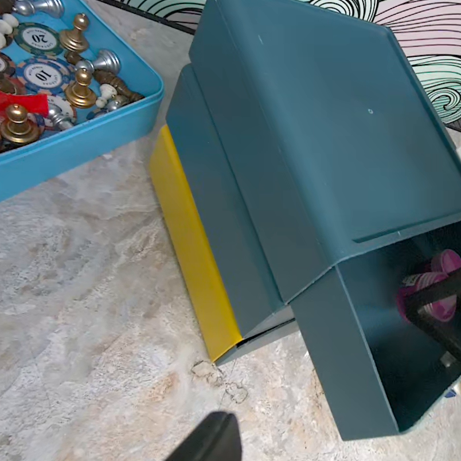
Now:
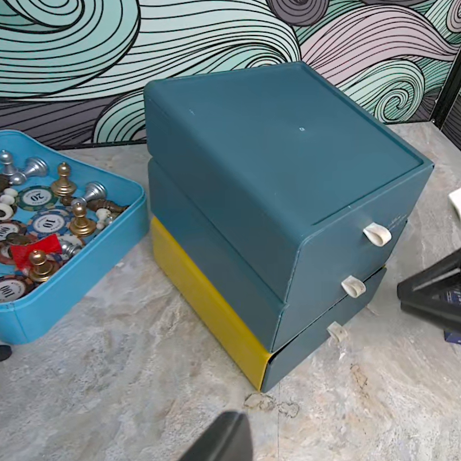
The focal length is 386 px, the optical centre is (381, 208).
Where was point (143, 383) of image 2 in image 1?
[88, 305]
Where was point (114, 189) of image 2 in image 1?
[129, 68]
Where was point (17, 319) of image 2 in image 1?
out of view
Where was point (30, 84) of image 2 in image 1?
out of view
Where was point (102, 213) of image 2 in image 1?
[108, 90]
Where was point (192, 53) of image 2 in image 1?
out of view
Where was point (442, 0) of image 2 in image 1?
out of view
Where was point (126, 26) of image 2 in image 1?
out of view
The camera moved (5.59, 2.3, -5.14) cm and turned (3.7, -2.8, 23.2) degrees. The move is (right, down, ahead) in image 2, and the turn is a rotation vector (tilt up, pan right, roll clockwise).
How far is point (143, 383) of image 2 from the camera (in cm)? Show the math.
Same point in image 1: (88, 305)
Lens distortion: small, but non-square pixels can throw off triangulation
Depth by eye ≈ 37.2 cm
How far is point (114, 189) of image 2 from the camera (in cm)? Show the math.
Same point in image 1: (129, 68)
Lens distortion: small, but non-square pixels can throw off triangulation
Depth by eye ≈ 47.9 cm
